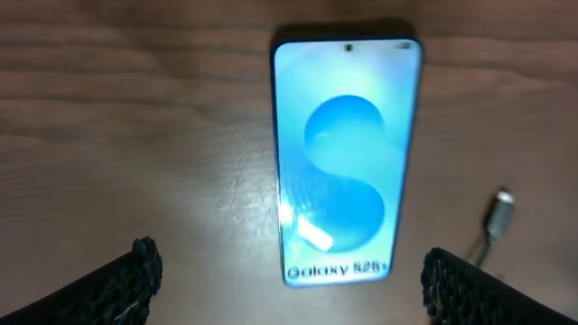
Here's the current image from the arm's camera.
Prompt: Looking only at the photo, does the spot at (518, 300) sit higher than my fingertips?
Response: No.

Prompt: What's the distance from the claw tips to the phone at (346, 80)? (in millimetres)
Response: 93 mm in a straight line.

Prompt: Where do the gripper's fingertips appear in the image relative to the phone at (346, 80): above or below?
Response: The gripper's fingertips appear below the phone at (346, 80) in the image.

